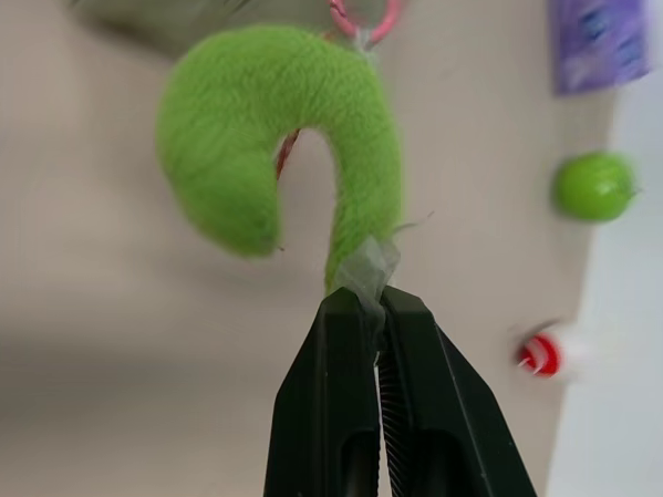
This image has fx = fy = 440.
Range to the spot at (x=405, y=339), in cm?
7.4
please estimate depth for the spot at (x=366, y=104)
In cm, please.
10.6
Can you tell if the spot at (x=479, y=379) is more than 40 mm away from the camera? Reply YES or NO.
YES
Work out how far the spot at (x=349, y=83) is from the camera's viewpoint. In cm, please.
10.6
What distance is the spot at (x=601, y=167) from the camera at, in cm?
43.8
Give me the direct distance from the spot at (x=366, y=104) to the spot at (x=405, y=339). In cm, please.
6.0
